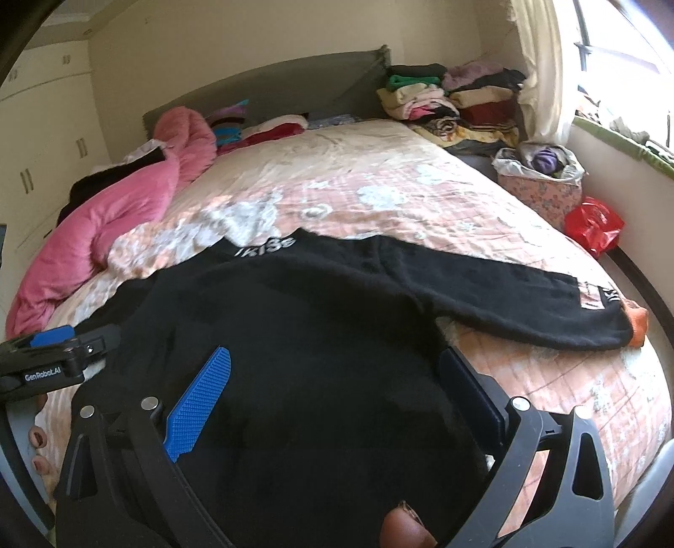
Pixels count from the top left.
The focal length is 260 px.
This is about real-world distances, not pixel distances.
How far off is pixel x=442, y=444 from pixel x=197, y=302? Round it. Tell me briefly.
The distance is about 31 centimetres.
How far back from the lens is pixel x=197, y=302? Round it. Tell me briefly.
Its depth is about 30 centimetres.
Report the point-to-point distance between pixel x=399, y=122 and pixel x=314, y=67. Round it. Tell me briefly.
approx 83 centimetres
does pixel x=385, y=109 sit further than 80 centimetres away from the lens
yes
